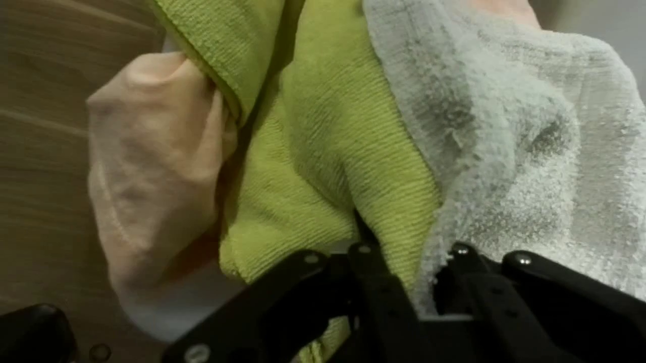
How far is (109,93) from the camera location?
0.17 metres

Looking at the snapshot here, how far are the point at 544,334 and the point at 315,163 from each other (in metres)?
0.10

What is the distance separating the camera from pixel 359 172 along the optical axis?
0.14m

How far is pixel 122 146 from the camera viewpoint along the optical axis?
0.18 m

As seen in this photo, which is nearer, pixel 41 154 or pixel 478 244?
pixel 478 244

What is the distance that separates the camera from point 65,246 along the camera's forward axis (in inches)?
22.10

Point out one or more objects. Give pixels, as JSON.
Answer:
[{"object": "white towel", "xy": [505, 131]}]

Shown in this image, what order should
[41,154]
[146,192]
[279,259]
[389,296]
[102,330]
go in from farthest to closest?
1. [102,330]
2. [41,154]
3. [146,192]
4. [279,259]
5. [389,296]

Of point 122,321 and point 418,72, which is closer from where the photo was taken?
point 418,72

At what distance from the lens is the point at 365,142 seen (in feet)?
0.45

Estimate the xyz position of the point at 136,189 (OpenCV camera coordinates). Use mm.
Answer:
(-95, 3, 186)

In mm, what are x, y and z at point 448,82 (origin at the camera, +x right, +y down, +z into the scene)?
(43, -34, 127)

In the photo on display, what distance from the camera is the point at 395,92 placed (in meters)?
0.14

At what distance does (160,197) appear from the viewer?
186 mm

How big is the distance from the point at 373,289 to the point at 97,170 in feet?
0.54

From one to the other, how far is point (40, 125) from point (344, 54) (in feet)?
1.77

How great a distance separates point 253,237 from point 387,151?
66 mm

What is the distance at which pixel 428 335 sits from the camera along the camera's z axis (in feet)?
0.29
